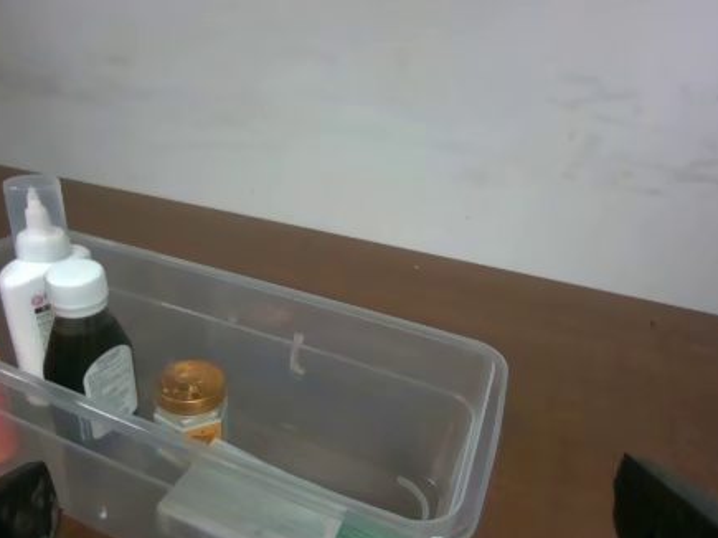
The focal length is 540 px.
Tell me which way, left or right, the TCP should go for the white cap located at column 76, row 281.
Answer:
left
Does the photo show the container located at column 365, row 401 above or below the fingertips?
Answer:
above
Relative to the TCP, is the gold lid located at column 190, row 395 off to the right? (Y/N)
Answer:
N
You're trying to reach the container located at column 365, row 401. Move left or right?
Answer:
right
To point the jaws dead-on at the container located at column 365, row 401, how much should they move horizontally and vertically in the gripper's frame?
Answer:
2.8 cm to the right and 11.3 cm down
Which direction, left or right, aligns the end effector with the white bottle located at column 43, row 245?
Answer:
left
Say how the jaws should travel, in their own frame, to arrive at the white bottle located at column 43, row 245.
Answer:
16.1 cm to the left, 3.2 cm down and 22.4 cm forward
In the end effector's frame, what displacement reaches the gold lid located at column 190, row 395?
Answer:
7.2 cm to the left, 10.8 cm down and 18.2 cm forward
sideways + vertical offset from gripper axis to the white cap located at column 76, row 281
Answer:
12.6 cm to the left and 3.9 cm down
